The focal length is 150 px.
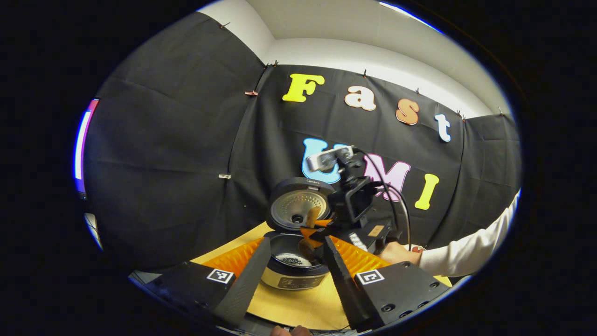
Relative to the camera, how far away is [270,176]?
1.023 m

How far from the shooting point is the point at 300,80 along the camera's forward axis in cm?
101.5

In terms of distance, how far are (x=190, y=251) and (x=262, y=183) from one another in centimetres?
80.6

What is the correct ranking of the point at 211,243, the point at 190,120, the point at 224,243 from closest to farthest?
1. the point at 190,120
2. the point at 211,243
3. the point at 224,243

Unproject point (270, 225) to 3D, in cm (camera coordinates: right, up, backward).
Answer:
(-11.4, -21.9, -49.9)

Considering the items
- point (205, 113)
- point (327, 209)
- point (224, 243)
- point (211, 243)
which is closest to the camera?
point (327, 209)

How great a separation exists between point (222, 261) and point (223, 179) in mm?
1014

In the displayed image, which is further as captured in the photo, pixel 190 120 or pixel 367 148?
pixel 367 148

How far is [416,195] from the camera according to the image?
2.800 ft

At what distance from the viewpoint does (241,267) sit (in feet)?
0.269

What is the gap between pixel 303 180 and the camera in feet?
1.433

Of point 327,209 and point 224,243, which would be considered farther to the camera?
point 224,243

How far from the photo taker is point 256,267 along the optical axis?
0.300ft

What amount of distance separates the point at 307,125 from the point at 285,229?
785mm

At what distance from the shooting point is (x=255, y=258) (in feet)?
0.319

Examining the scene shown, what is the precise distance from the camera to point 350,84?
95.2 cm

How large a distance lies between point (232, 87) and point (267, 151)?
1.972 feet

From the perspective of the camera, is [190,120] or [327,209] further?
[190,120]

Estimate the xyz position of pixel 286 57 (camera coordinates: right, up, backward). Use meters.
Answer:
(-0.155, 1.236, -1.055)

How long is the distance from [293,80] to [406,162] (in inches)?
44.18

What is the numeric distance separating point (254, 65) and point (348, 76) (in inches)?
30.97

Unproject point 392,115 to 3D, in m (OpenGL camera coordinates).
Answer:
(0.657, 0.454, -0.892)

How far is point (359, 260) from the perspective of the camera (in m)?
0.089
